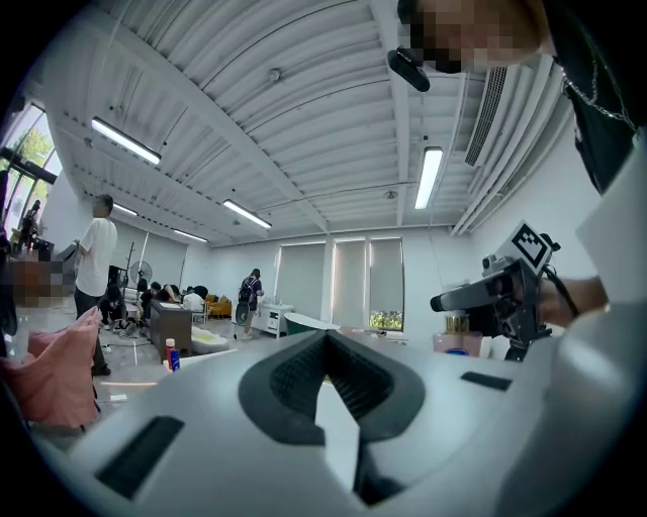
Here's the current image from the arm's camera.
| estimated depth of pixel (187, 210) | 3.00 metres |
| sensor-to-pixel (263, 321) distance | 3.47 metres |
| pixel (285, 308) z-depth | 3.54 metres |
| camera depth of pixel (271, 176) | 1.88 metres |
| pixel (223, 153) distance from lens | 1.62 metres |
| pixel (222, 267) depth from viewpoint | 4.98 metres |
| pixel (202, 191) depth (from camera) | 2.38 metres |
